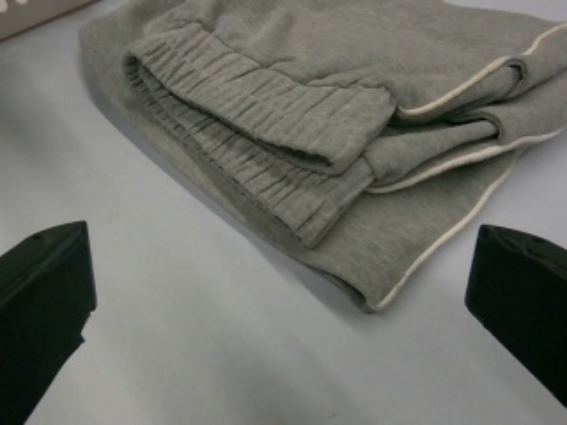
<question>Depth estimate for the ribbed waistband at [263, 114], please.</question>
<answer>The camera is 171 millimetres from the ribbed waistband at [263, 114].</answer>
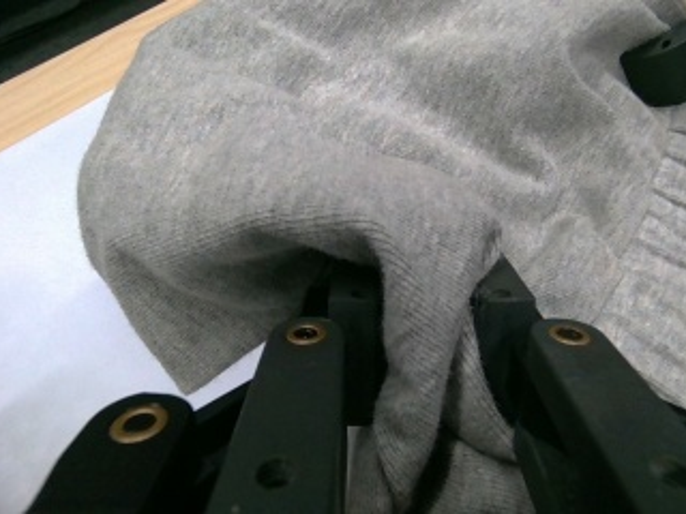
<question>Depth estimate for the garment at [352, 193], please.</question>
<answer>The camera is 79 millimetres from the garment at [352, 193].</answer>
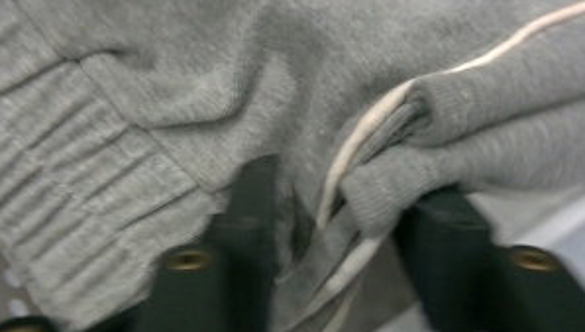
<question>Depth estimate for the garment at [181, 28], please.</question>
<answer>The camera is 151 millimetres from the garment at [181, 28].</answer>
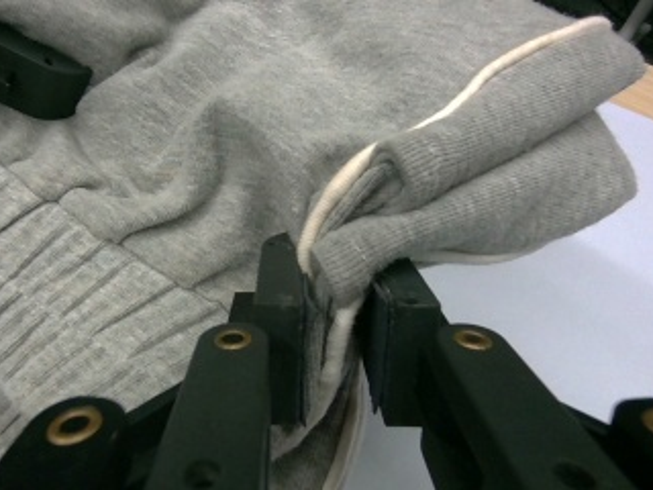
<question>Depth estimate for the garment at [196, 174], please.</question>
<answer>The camera is 119 millimetres from the garment at [196, 174].</answer>
